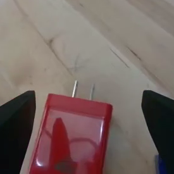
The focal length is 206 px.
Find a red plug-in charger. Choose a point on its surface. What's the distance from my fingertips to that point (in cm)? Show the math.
Where the fingertips would meet: pixel (90, 97), depth ≈ 11.0 cm
Red plug-in charger: pixel (70, 135), depth ≈ 12.7 cm
Forward = object depth − fingertip depth = 12.7 − 11.0 = 1.7 cm
Right of the fingertips ≈ -1.1 cm
Down from the fingertips ≈ 2.7 cm
Distance = √(forward² + right² + down²) = √(1.7² + (-1.1)² + 2.7²) = 3.4 cm
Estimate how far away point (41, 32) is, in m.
0.20
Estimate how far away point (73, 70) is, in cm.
17.8
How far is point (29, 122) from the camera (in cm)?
9.4
